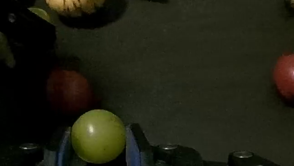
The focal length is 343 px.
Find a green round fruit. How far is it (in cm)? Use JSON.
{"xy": [97, 135], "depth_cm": 14.1}
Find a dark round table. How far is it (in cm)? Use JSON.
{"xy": [186, 55], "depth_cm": 25.4}
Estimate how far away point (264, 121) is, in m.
0.207
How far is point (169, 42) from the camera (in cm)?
26.5
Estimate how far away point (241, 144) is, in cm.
19.6
